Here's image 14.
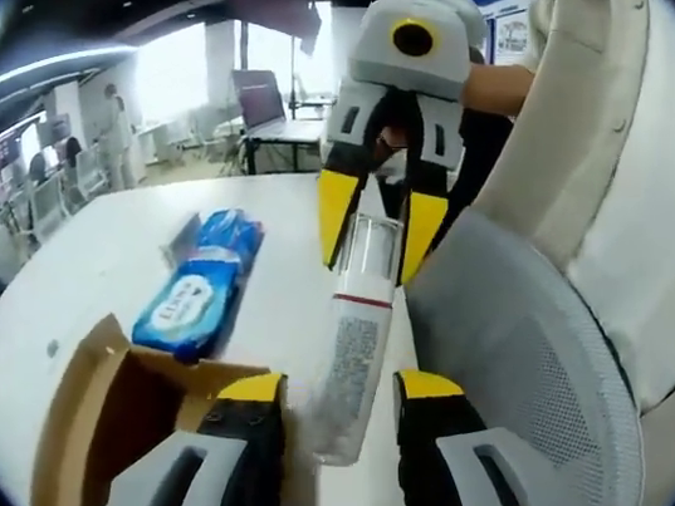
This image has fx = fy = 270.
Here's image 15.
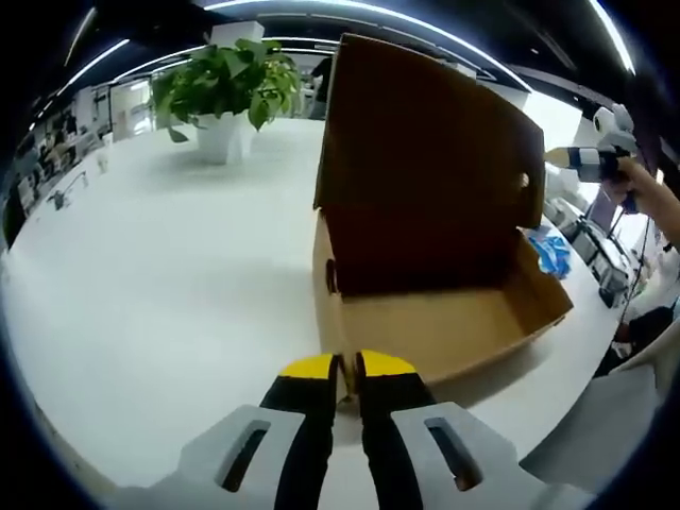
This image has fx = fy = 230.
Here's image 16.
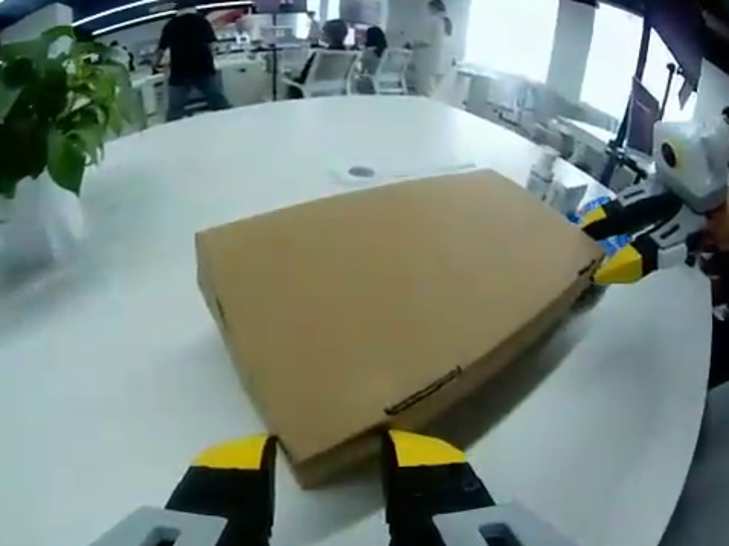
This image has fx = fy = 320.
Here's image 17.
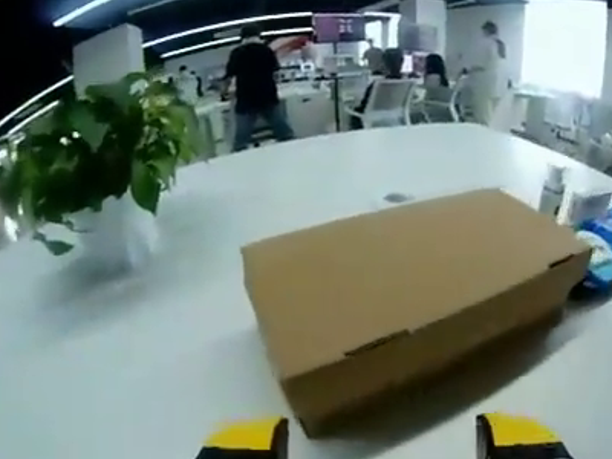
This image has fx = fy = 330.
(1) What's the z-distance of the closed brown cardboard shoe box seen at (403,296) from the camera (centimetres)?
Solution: 20.6 centimeters.
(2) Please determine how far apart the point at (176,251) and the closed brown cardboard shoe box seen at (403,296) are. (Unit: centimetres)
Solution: 40.7 centimeters.
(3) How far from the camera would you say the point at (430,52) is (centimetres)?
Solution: 319.8 centimeters.
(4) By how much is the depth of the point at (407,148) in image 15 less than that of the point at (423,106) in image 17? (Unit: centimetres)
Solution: 279.7 centimeters.
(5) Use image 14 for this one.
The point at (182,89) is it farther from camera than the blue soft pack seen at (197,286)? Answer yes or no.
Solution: Yes.
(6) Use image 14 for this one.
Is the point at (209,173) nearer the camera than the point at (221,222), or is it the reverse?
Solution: The point at (221,222).
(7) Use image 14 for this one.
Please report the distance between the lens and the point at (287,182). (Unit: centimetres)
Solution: 72.1 centimeters.
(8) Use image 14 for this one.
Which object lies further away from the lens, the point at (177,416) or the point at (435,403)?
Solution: The point at (177,416).
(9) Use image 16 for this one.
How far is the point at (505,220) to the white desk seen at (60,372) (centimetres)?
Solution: 39.4 centimeters.
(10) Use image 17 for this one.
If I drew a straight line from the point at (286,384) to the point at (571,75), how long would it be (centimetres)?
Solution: 543.8 centimeters.
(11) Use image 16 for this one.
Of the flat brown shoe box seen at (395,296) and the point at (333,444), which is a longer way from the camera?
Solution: The flat brown shoe box seen at (395,296).
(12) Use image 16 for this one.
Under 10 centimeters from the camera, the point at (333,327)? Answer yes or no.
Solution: No.
